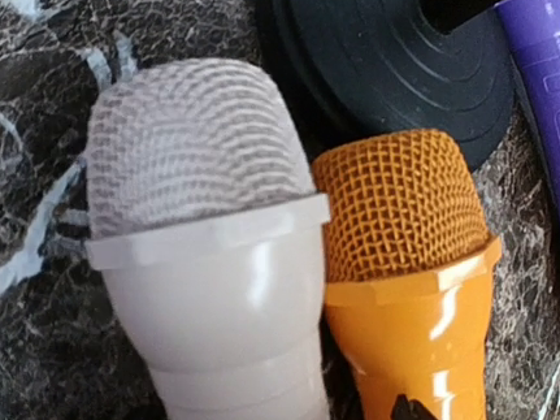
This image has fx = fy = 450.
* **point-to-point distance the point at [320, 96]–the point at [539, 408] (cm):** 17.9
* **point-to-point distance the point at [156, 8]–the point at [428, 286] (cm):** 10.2
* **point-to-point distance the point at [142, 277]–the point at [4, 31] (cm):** 8.2
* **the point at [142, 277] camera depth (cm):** 6.7
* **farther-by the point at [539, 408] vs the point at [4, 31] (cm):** 7.9
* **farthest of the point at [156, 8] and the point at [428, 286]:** point at [156, 8]
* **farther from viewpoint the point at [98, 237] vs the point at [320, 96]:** point at [320, 96]
